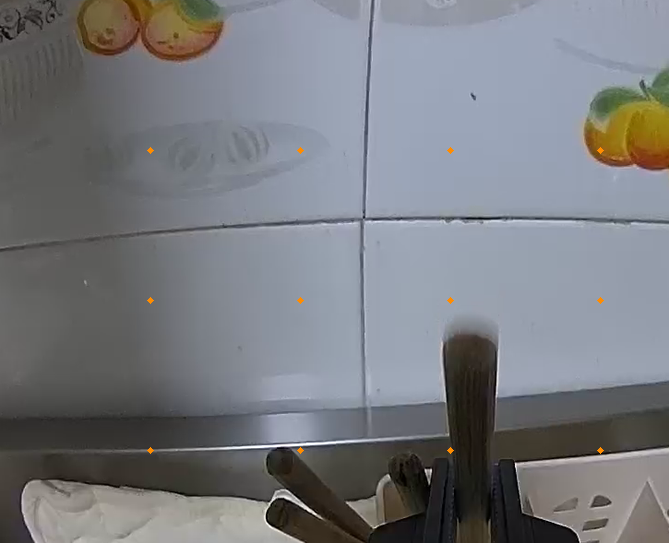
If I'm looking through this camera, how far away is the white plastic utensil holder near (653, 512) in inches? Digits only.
8.7
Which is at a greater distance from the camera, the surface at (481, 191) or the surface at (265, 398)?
surface at (265, 398)
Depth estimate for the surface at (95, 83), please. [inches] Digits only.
8.8
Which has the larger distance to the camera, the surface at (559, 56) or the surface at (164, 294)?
surface at (164, 294)
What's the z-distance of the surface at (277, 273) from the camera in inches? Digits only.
10.6
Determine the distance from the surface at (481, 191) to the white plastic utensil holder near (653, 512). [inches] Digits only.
6.9
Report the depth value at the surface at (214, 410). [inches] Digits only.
12.1
